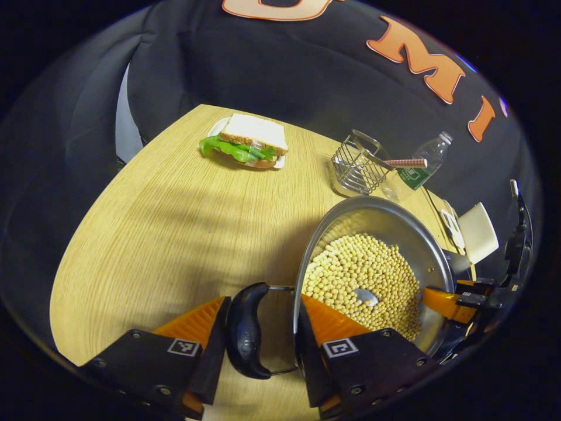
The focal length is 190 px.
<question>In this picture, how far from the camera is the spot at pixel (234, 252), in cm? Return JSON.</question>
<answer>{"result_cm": 18.3}</answer>
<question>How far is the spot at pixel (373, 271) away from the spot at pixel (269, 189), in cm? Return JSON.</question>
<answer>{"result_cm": 19.1}</answer>
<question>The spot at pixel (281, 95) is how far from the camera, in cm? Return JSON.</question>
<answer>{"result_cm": 40.8}</answer>
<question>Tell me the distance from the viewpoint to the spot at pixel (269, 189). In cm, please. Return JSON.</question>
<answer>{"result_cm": 25.9}</answer>
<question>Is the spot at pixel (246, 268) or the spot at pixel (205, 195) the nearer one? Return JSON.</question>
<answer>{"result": "spot at pixel (246, 268)"}</answer>
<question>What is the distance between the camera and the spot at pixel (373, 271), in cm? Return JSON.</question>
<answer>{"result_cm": 21.4}</answer>
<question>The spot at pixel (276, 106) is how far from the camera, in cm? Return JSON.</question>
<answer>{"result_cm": 44.2}</answer>
